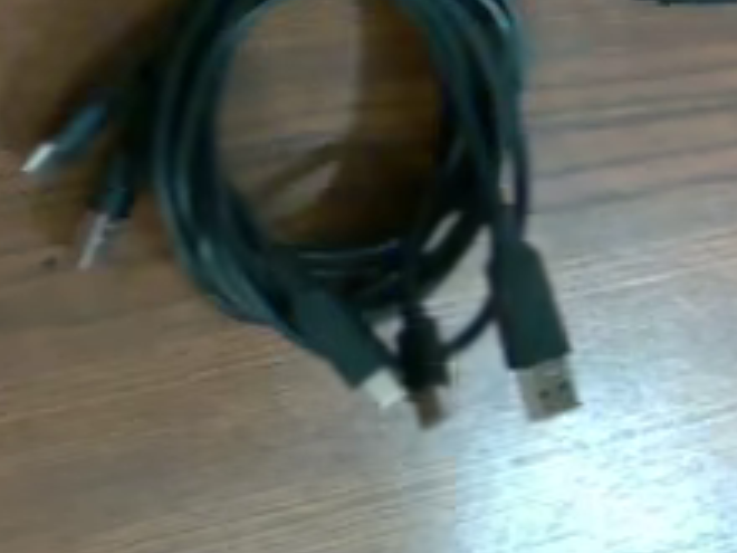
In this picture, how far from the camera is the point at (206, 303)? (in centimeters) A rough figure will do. About 26 cm
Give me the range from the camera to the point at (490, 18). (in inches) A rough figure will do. About 10 in
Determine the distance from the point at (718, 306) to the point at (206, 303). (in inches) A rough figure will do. About 6 in
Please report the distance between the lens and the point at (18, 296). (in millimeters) About 235 mm
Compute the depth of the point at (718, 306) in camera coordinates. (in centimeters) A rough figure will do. About 33 cm
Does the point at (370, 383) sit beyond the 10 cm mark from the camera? Yep
